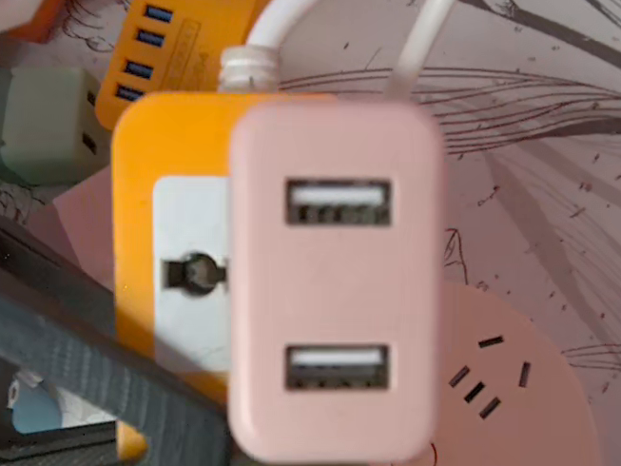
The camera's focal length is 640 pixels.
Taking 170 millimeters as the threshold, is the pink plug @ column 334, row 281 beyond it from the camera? No.
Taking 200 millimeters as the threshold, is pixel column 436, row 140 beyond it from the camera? No.
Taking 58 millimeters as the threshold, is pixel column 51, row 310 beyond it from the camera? Yes.
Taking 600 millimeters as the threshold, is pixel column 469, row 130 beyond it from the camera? No.
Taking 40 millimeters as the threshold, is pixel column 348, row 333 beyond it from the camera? Yes.
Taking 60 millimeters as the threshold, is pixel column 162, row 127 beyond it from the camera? Yes.
